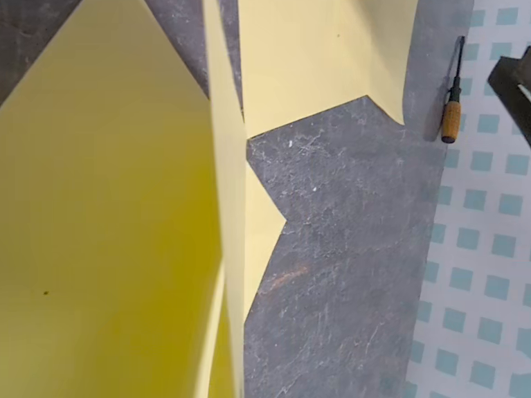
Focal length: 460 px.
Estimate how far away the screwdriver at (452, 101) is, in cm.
67.7
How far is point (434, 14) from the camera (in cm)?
55.5
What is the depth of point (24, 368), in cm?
17.1
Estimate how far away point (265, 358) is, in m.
0.32
